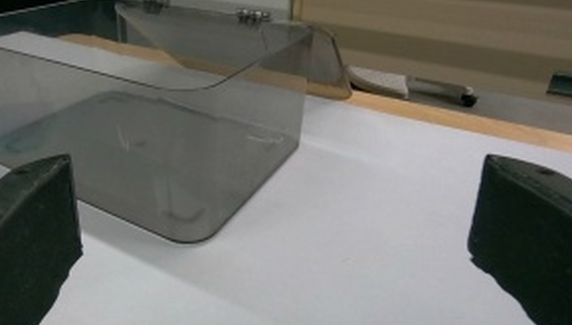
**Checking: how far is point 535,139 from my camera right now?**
463 mm.

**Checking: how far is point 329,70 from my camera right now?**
410 mm.

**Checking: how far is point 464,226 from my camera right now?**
292 mm.

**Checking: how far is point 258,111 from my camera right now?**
263 mm.

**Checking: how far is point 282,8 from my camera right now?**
1489 mm.

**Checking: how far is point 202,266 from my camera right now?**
237 mm.

